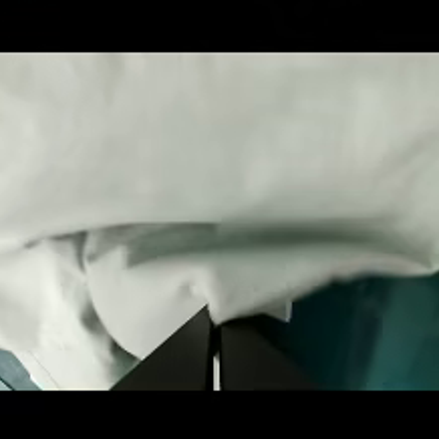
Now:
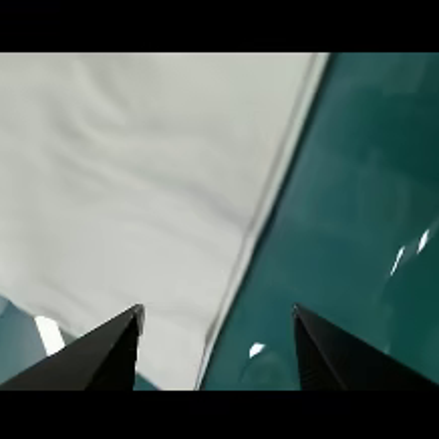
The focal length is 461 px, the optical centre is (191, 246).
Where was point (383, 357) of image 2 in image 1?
on the gripper
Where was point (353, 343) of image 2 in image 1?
on the gripper
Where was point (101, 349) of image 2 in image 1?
on the gripper
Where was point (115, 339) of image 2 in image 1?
on the gripper
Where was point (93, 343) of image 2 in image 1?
on the gripper
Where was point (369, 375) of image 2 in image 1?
on the gripper
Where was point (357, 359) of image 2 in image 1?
on the gripper
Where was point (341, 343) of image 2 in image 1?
on the gripper
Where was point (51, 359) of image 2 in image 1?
on the gripper
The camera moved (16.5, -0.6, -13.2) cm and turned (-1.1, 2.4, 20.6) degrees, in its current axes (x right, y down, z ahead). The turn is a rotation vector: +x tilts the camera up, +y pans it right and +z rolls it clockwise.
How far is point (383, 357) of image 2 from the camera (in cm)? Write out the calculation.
Match in image 1: it moves with the camera, so can't triangulate
Depth ≈ 14.2 cm
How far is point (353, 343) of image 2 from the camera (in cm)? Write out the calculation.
Match in image 1: it moves with the camera, so can't triangulate
Depth ≈ 15.2 cm
